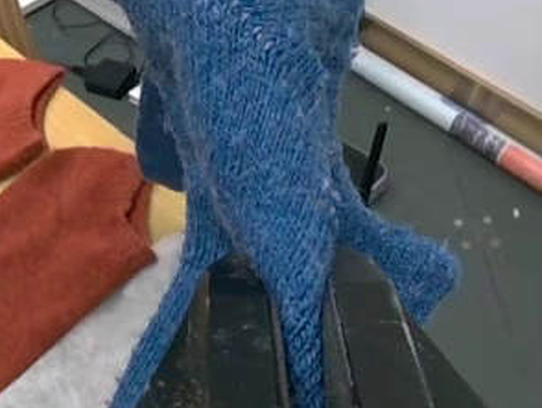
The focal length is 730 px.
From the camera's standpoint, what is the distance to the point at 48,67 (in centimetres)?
40.5

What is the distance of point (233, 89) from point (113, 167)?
0.910ft

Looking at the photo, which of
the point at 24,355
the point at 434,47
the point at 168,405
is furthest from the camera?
the point at 434,47

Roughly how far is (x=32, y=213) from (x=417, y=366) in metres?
0.306

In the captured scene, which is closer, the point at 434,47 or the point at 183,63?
the point at 183,63

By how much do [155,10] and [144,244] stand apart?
23.8 cm

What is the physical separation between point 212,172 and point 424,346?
36 millimetres

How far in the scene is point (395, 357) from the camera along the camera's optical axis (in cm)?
7.0

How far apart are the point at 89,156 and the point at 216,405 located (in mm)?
318

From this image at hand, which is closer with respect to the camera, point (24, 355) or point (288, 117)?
point (288, 117)

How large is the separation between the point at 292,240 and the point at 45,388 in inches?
9.18

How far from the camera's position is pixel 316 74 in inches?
3.89

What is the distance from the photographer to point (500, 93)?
1217mm

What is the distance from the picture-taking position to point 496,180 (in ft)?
4.117

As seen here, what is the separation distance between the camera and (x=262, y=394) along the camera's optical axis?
0.216 ft

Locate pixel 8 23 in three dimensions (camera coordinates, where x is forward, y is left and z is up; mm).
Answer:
(500, 188, 129)

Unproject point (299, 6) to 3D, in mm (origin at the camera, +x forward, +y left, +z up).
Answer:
(102, -4, 28)

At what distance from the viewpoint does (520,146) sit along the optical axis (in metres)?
1.228

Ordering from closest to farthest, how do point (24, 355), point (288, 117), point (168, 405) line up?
1. point (168, 405)
2. point (288, 117)
3. point (24, 355)

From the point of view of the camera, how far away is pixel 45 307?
0.314 m

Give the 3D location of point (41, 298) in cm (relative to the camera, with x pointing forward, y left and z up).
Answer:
(31.6, 10.3, -4.2)

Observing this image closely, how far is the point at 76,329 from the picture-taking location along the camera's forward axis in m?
0.307

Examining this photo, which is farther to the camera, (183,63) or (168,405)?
(183,63)
